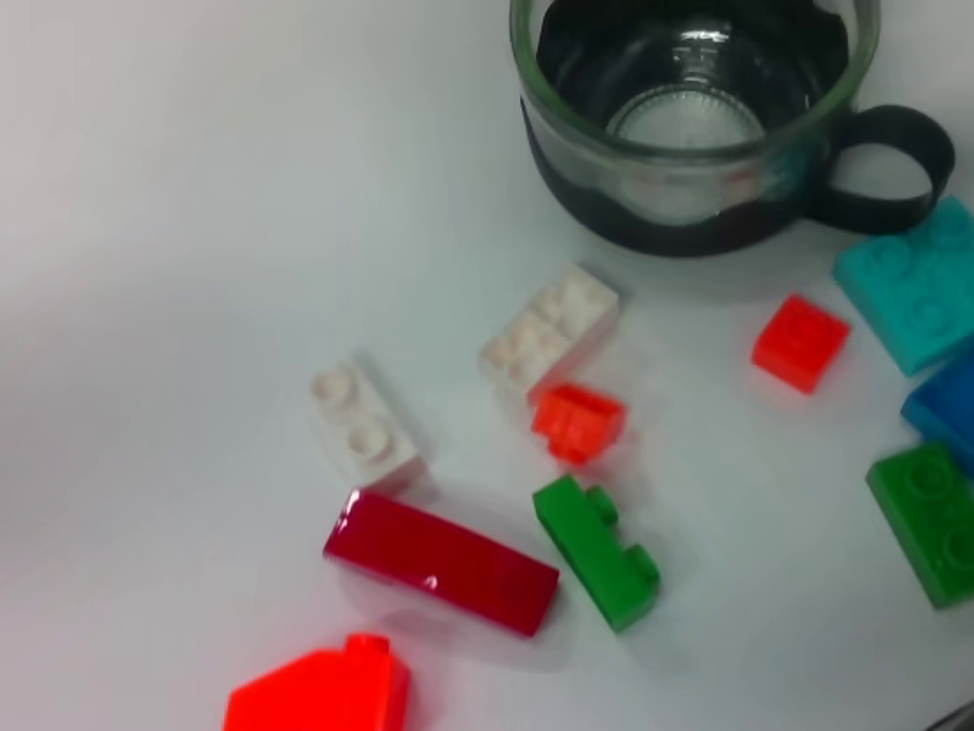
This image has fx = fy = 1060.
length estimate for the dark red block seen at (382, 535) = 4.6 centimetres
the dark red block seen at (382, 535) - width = 1.4 centimetres
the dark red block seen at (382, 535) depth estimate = 21.5 centimetres
